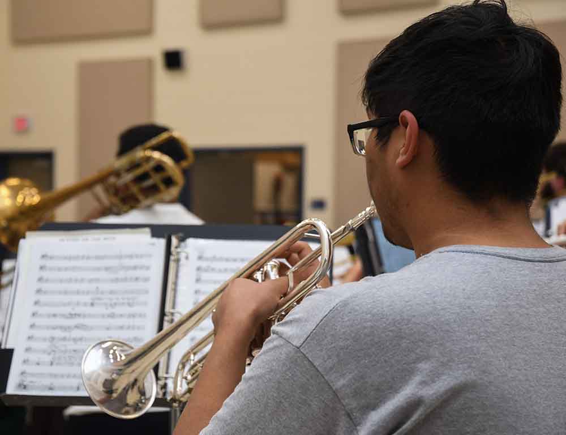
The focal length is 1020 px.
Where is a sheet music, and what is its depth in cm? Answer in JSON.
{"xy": [80, 307], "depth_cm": 150.7}
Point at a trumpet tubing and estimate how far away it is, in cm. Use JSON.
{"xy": [133, 366], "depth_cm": 131.9}
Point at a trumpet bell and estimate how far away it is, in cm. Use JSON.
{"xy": [116, 381], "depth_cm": 131.6}
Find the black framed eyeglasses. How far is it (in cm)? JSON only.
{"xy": [365, 132], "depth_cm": 108.6}
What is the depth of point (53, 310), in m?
1.505
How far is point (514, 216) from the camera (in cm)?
104.5
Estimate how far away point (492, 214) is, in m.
1.040
